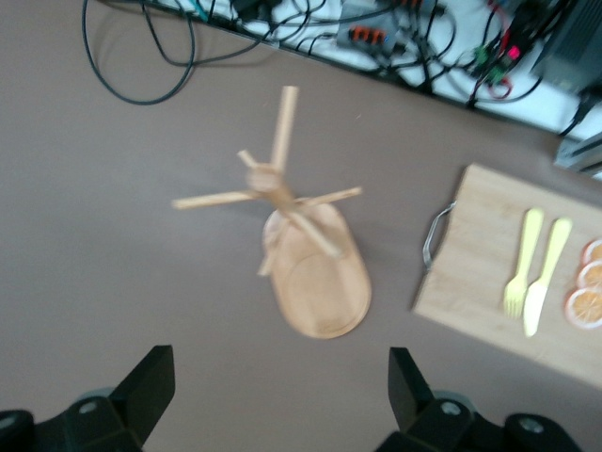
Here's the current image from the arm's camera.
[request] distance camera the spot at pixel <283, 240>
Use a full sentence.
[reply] The image puts the spot at pixel <283, 240> at a depth of 56.7 cm.
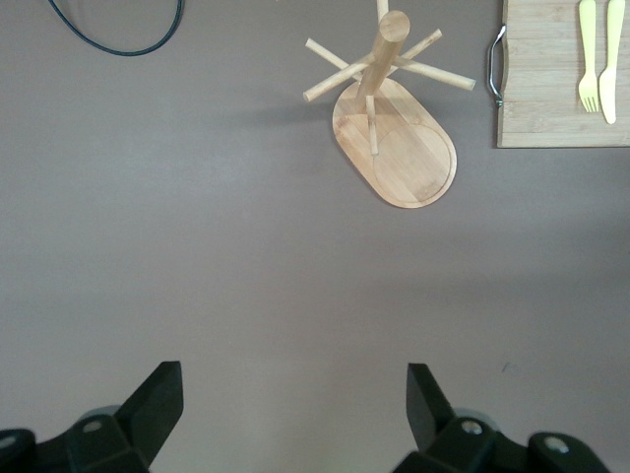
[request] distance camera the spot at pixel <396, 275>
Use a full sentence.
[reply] The image puts the spot at pixel <396, 275> at a depth of 62.1 cm.
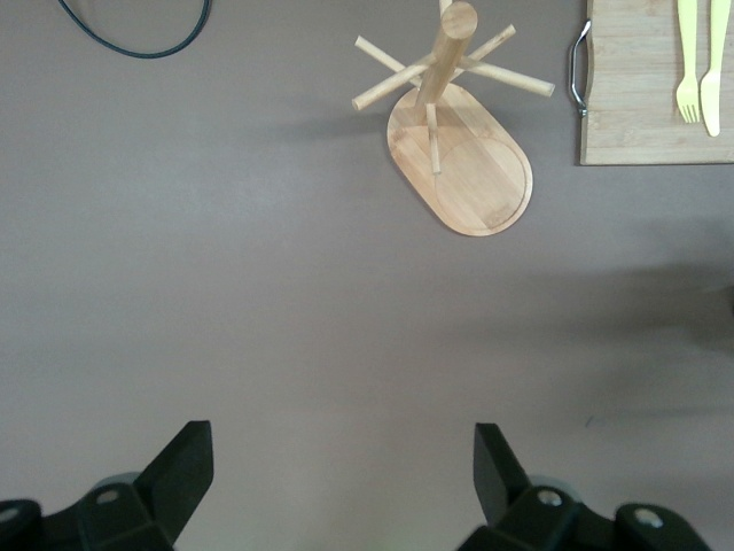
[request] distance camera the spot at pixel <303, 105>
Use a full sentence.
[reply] The image puts the spot at pixel <303, 105> at a depth of 58.6 cm.
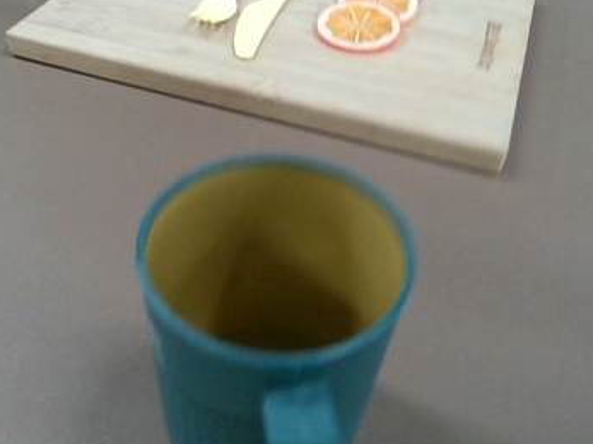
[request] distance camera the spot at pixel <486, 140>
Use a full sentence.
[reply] The image puts the spot at pixel <486, 140> at a depth of 38.5 cm.
